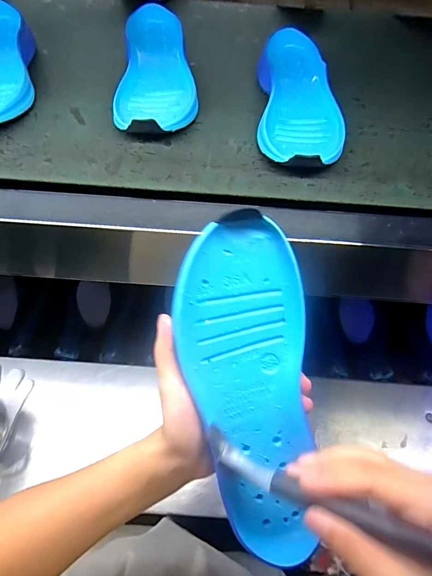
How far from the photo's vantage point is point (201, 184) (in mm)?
378

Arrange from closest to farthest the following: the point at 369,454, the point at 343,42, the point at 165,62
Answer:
1. the point at 369,454
2. the point at 165,62
3. the point at 343,42

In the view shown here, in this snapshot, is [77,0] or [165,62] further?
[77,0]

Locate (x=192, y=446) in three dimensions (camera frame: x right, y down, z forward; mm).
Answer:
(-17, 112, 255)

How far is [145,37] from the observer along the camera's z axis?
19.07 inches

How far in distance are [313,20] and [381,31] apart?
11.2cm

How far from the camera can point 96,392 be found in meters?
0.664

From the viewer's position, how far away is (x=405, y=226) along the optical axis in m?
0.347

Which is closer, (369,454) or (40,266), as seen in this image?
(369,454)

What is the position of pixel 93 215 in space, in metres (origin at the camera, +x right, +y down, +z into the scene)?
(-0.115, -0.068, 0.339)

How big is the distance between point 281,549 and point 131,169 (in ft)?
1.201

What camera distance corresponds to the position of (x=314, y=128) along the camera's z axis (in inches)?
16.06

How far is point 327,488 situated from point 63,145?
1.333 feet

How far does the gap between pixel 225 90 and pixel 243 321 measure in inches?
13.86

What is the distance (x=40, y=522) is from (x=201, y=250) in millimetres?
228

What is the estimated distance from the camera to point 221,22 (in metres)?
0.562

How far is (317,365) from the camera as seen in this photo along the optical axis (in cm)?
72.5

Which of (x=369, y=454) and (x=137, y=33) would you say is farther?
(x=137, y=33)

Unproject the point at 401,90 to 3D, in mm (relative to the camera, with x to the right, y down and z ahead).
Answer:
(258, -274, 501)

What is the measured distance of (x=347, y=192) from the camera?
377mm

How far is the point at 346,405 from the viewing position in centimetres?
68.5

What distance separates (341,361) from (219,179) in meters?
0.525

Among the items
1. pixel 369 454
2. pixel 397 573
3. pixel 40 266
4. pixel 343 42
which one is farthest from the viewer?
pixel 40 266
